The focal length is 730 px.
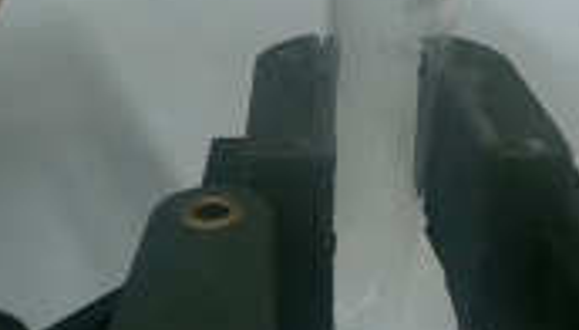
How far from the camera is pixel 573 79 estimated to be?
0.228 m

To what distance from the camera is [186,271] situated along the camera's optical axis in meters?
0.066

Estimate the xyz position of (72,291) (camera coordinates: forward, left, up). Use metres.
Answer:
(0.206, 0.059, -0.034)

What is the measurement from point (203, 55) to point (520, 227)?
19.8cm

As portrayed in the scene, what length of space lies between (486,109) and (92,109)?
194mm

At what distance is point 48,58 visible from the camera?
27.3cm

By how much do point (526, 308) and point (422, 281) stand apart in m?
0.110

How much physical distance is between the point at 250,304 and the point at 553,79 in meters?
0.193

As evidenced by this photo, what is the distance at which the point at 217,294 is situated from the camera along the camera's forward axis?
0.205 ft

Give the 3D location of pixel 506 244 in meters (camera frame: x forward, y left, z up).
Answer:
(0.078, -0.023, -0.008)

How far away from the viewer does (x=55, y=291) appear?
0.679ft

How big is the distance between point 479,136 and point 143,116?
7.25 inches

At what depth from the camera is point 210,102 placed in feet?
0.806

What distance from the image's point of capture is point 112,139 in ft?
0.793

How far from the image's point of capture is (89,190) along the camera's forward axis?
229 millimetres

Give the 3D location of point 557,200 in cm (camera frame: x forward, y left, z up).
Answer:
(7.6, -2.8, -0.4)

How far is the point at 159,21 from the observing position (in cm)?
27.9

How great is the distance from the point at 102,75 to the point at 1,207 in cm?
6.0
